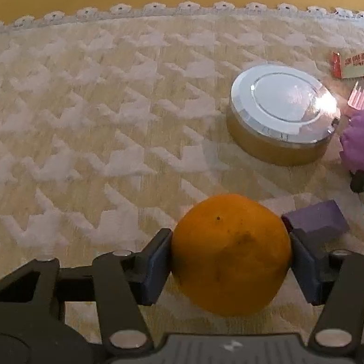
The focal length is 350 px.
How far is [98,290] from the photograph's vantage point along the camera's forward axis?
0.280ft

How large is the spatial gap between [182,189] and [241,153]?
4.6 cm

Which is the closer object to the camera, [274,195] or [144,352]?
[144,352]

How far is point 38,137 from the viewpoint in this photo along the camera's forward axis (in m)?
0.226

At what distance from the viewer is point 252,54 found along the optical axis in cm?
27.8

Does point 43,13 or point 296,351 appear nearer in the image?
point 296,351

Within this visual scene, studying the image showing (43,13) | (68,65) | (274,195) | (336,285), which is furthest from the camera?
(43,13)

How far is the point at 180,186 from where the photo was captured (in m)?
0.206

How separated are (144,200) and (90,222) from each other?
3.4 centimetres

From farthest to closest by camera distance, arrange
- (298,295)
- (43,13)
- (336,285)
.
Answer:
(43,13) > (298,295) > (336,285)

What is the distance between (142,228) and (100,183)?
3.9cm

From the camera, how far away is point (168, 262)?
0.450 ft

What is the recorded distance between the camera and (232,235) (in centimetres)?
12.5

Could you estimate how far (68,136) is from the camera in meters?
0.226

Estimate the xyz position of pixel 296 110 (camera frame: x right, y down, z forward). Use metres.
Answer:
(0.072, -0.045, 0.209)

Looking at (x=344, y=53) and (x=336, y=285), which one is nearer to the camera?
(x=336, y=285)

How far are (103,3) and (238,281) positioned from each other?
31.4cm

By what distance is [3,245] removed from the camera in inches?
7.19

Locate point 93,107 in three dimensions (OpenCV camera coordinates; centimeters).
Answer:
(-6.4, -5.2, 24.0)

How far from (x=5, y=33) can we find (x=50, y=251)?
0.786 ft

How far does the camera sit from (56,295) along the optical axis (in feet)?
0.289

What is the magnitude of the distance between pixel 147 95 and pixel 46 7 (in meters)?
0.189

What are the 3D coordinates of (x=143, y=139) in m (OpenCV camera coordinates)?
(-0.025, -0.027, 0.225)
